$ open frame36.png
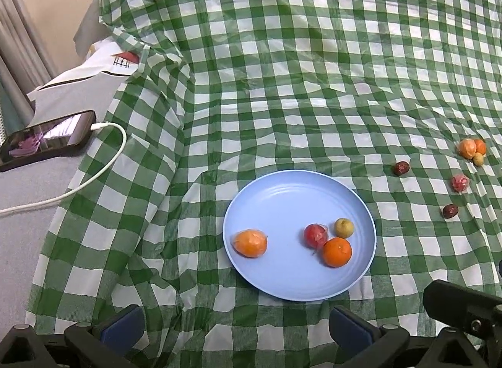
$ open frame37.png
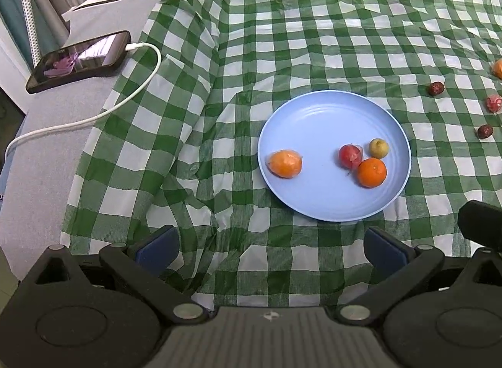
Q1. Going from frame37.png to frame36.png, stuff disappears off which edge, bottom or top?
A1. Bottom

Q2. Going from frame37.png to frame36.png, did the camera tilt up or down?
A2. Up

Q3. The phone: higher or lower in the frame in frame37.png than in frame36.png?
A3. Higher

